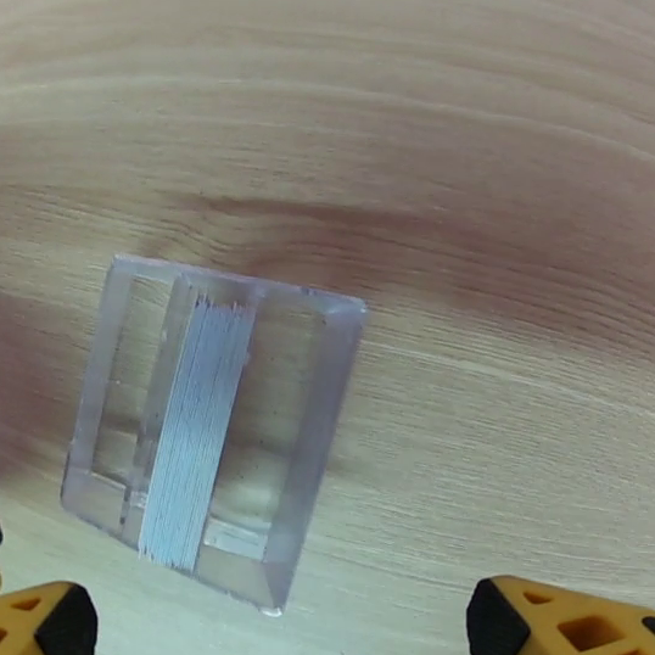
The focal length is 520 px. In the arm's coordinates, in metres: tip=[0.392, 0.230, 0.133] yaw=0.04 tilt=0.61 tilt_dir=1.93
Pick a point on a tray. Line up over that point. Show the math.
Tray: pixel (312, 403)
Spot straight below the gripper: (346, 503)
Gap right in the image ≈ -0.014 m
Gap up in the image ≈ 0.042 m
Image right, in the arm's axes = (cos(yaw), sin(yaw)) = (cos(0.04), sin(0.04)) = (0.999, 0.040)
Image up, in the arm's axes = (-sin(yaw), cos(yaw)) = (-0.040, 0.999)
Move = gap right × image right + gap up × image up = -0.014 × (0.999, 0.040) + 0.042 × (-0.040, 0.999) = (-0.016, 0.041) m
Goal = tip + move = (0.392, 0.230) + (-0.016, 0.041) = (0.376, 0.271) m
Distance to move = √((-0.016)² + 0.041²) = 0.044 m
Lined up before moving (within 0.02 m)? 0.044 ≥ 0.02, so no
